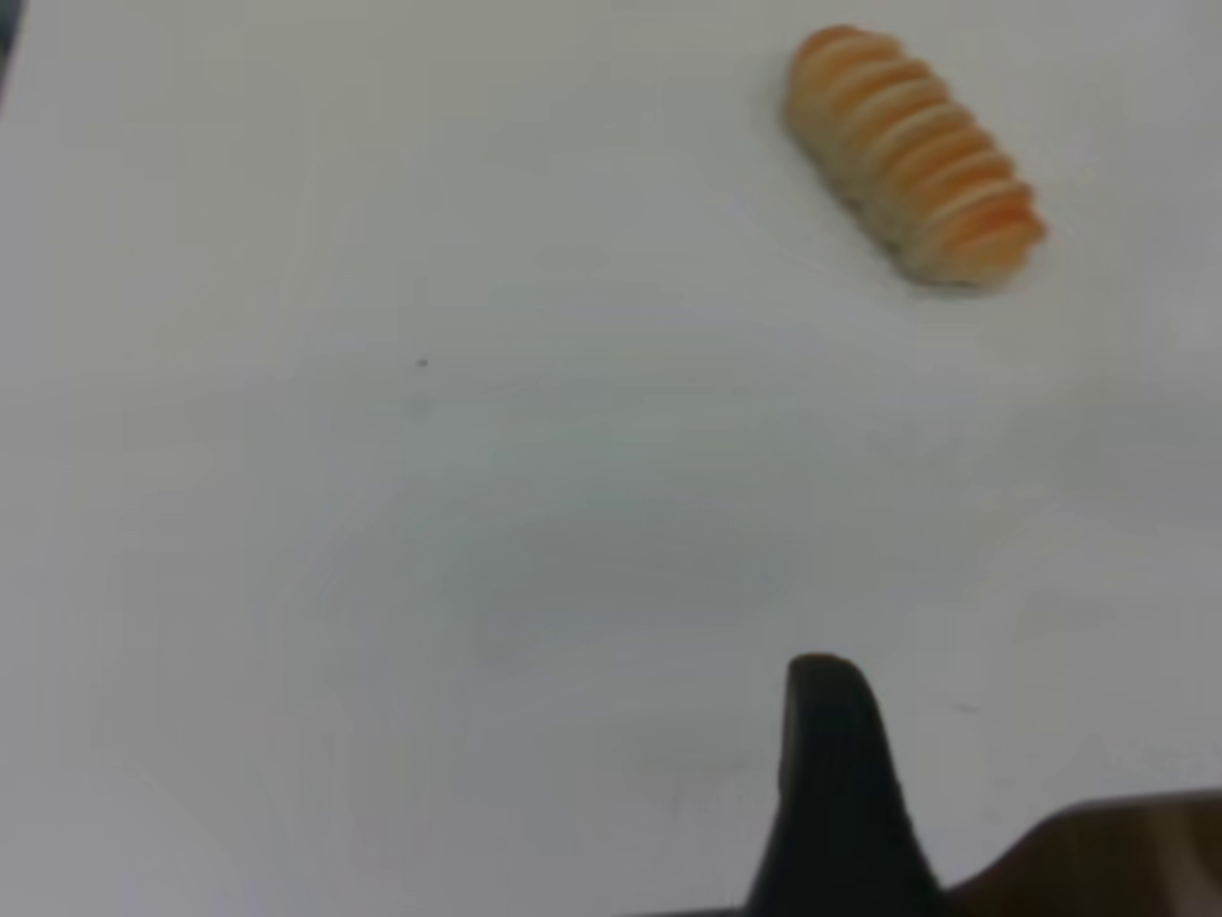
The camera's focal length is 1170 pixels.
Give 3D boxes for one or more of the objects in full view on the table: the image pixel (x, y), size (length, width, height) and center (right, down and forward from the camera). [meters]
1. brown bread roll: [884, 130]; [0.140, 0.055, 0.043]; [0.128, -0.129, 0.517] m

